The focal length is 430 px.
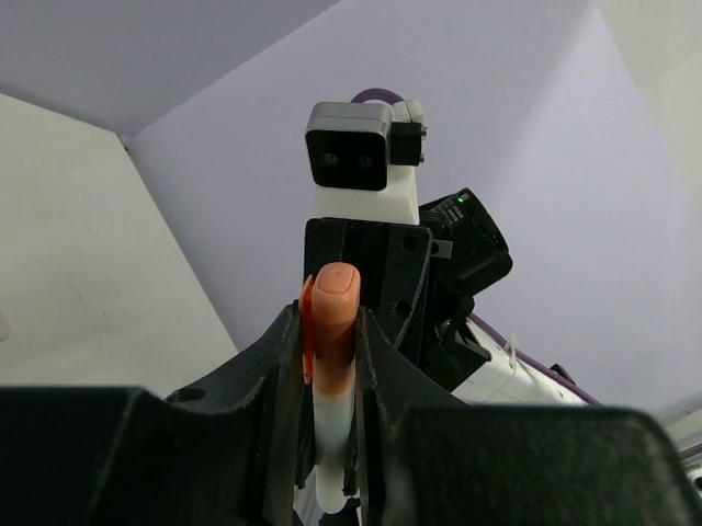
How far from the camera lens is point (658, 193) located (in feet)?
2.512

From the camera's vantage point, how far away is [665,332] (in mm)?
784

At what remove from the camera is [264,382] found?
0.082 m

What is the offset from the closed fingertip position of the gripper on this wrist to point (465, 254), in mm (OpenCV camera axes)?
(85, -25, 145)

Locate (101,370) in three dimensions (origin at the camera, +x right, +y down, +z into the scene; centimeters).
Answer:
(-27.9, 11.8, 47.9)

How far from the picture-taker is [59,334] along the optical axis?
0.451 m

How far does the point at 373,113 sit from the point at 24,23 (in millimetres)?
525

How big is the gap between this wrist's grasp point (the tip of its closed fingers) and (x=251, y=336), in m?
0.737

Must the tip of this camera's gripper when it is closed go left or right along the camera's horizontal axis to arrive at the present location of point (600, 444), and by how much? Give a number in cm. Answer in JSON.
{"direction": "right", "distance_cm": 2.7}

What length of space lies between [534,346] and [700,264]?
0.328 meters

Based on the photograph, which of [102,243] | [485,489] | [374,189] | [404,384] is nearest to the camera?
[485,489]

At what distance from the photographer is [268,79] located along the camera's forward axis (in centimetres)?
80.9

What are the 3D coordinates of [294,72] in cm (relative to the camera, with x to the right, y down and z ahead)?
(-10.3, -36.3, 80.4)

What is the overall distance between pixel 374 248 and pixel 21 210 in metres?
0.473

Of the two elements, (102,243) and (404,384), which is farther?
(102,243)

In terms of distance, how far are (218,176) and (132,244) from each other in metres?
0.240

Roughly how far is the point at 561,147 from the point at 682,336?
16.37 inches

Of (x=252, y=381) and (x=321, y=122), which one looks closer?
(x=252, y=381)

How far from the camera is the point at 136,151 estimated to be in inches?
33.29

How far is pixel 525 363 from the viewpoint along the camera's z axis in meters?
0.414

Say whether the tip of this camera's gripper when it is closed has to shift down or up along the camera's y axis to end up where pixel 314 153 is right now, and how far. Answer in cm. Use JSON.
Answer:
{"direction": "up", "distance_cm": 7.6}

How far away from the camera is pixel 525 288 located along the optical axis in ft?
2.635

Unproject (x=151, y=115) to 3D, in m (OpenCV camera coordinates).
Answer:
(-0.376, -0.286, 0.811)

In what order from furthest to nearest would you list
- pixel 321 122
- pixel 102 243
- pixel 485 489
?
pixel 102 243
pixel 321 122
pixel 485 489

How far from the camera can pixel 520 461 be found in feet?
0.104

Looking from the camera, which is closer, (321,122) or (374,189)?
(321,122)

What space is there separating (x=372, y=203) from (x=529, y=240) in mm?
643
